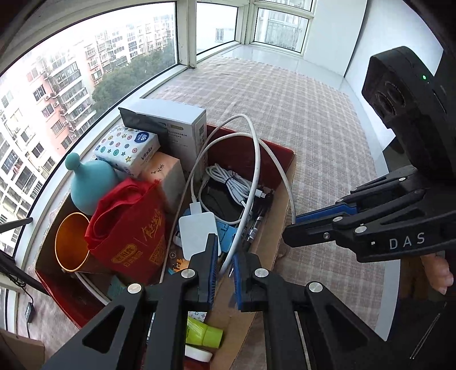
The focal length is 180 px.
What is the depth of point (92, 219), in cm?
12.7
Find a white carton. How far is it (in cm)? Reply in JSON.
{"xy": [177, 125], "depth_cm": 18.5}
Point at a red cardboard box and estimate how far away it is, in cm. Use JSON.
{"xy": [281, 148], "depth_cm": 20.8}
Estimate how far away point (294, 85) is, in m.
0.520
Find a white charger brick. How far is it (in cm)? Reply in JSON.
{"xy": [198, 232], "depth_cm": 19.9}
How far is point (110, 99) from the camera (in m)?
0.341
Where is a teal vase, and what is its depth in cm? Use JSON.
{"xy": [91, 182], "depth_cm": 13.6}
